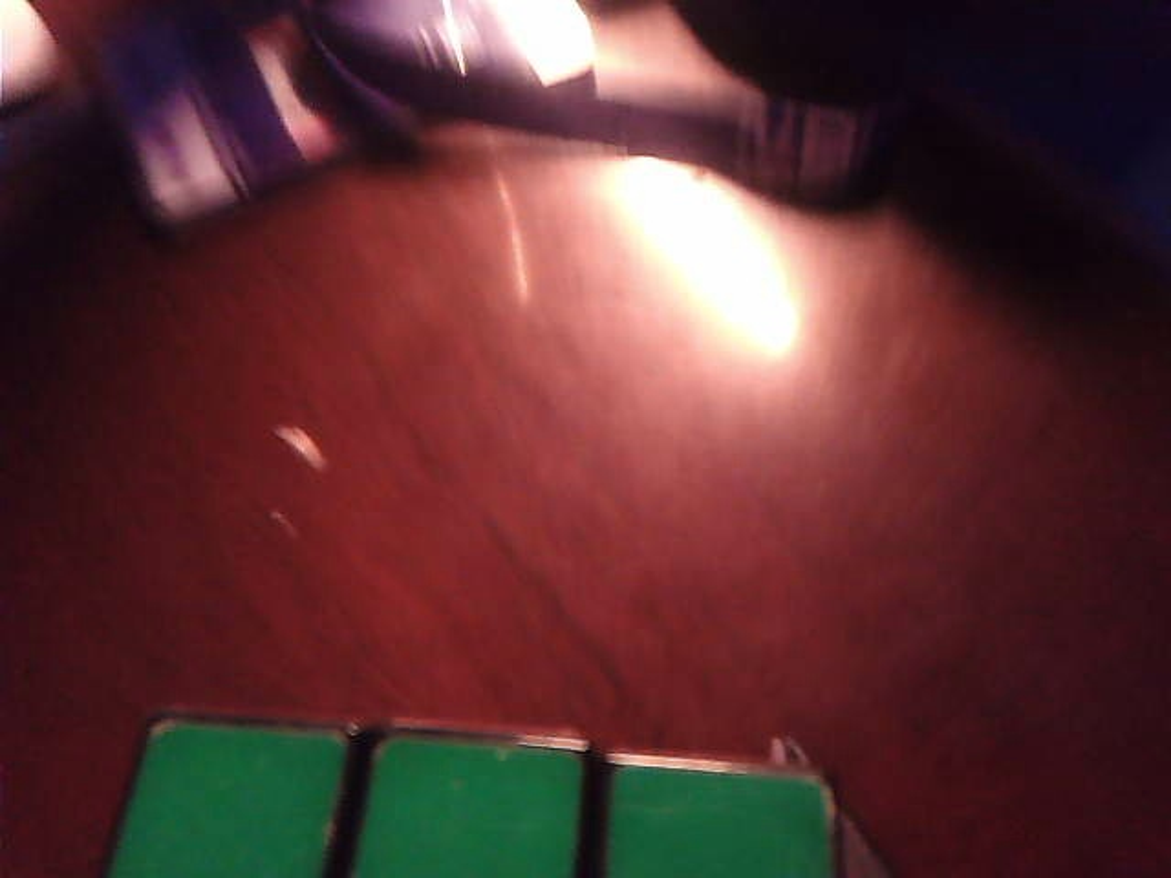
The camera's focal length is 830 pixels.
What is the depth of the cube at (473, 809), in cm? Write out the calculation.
Physical size ≈ 1.7 cm
Opposite edges: (366, 803), (581, 817)
Size in pixels = √((581 − 366)² + (817 − 803)²) = 215 px
Distance from the camera = focal length × physical size / size in pixels = 830 × 1.7 / 215 = 6.6 cm
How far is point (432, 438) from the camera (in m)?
0.15
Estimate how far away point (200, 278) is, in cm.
17.5
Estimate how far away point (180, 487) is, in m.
0.15
